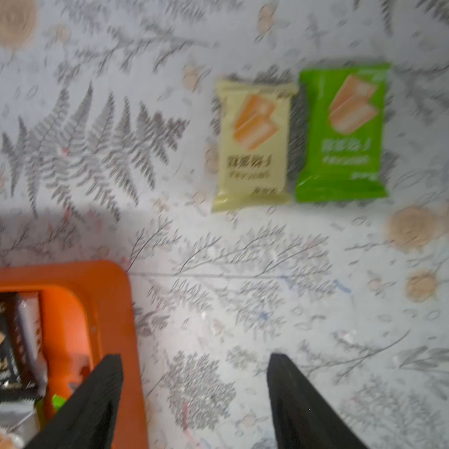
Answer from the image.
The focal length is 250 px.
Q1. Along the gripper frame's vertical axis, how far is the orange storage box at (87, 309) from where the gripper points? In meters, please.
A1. For the arm to point straight at the orange storage box at (87, 309), its up/down shift in the gripper frame is 0.021 meters down.

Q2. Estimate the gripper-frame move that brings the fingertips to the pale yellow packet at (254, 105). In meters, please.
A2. The arm brings its fingertips to the pale yellow packet at (254, 105) by translating the gripper 0.038 meters to the right, 0.079 meters up and 0.118 meters forward.

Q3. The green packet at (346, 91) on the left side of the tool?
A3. No.

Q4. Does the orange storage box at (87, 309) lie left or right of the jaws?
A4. Aligning the TCP with the orange storage box requires a shift to the left.

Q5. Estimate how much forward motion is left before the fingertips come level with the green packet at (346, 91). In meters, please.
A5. In the pointing direction, the distance still to close between the jaws and the green packet at (346, 91) is 0.112 meters.

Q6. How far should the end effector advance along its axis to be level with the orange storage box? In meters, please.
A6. The remaining forward travel before the fingers are even with the orange storage box is 0.049 meters.

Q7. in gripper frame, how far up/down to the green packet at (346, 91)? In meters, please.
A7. The up/down move of the end effector in its own frame that lines it up with the green packet at (346, 91) is 0.087 meters up.

